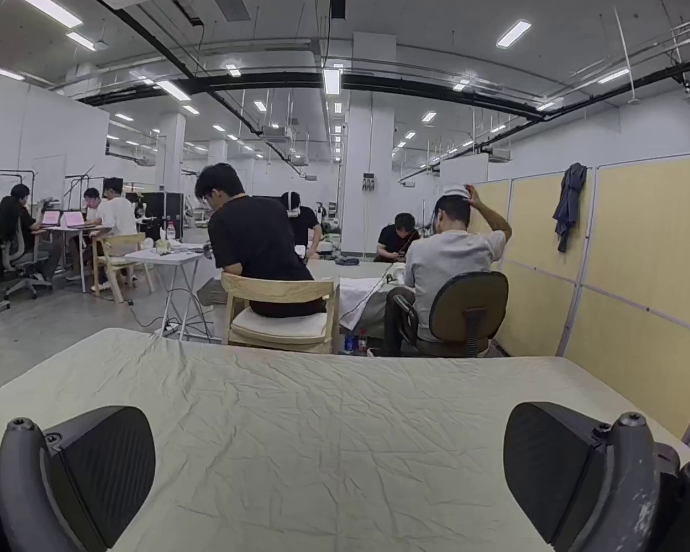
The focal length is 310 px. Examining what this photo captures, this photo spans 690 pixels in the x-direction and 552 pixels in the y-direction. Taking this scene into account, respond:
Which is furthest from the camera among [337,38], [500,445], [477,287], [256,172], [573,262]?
[256,172]

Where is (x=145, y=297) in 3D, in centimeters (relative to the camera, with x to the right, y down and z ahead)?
(-216.5, 26.5, 295.5)

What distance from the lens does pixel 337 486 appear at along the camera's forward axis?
1.778 ft

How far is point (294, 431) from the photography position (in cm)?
70.4

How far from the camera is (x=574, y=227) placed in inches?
59.65

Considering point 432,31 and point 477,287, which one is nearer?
point 477,287

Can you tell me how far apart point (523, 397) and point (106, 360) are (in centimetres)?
137.8

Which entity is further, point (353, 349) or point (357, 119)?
point (357, 119)

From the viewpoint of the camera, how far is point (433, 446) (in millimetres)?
665

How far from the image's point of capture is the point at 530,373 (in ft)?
3.32

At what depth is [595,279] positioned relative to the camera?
1.32m

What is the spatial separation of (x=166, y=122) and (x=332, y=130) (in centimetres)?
440.4

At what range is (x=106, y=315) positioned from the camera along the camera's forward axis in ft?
7.59

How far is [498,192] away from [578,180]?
1102mm

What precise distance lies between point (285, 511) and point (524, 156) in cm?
999.5

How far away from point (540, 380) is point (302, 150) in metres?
8.05

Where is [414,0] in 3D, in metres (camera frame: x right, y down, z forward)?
(1.396, -5.211, 4.325)

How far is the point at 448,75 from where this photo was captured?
6302 millimetres

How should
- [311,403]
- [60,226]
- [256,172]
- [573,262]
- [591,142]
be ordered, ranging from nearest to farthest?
[311,403] → [573,262] → [60,226] → [591,142] → [256,172]

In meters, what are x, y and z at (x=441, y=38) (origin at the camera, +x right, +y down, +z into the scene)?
(2.273, -5.376, 5.600)

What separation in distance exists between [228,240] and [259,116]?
7.60 meters

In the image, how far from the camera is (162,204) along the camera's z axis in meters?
5.80

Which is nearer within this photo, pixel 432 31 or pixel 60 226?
pixel 60 226
